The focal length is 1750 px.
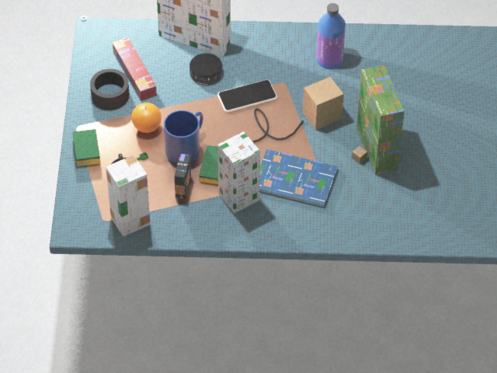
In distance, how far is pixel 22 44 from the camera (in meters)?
5.553

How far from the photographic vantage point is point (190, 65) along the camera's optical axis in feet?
14.715

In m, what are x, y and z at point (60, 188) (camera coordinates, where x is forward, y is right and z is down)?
(4.284, -0.462, 0.005)

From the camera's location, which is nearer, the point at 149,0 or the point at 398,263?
the point at 398,263

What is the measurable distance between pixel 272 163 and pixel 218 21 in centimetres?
41.0

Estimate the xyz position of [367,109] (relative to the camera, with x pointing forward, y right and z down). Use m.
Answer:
(4.246, 0.290, -0.186)

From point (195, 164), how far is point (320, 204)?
333mm

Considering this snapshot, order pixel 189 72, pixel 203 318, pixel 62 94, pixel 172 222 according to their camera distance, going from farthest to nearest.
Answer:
1. pixel 62 94
2. pixel 203 318
3. pixel 189 72
4. pixel 172 222

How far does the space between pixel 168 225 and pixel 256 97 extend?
0.454 meters

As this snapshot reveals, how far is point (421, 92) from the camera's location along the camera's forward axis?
4.478 metres

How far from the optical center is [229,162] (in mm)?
4107

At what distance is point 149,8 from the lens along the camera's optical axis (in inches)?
222.45

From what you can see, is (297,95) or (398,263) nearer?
(297,95)

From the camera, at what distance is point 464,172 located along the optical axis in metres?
4.319

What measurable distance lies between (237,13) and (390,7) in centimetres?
49.6

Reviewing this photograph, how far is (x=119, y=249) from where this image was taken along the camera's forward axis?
4176 millimetres

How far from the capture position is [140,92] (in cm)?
443.3
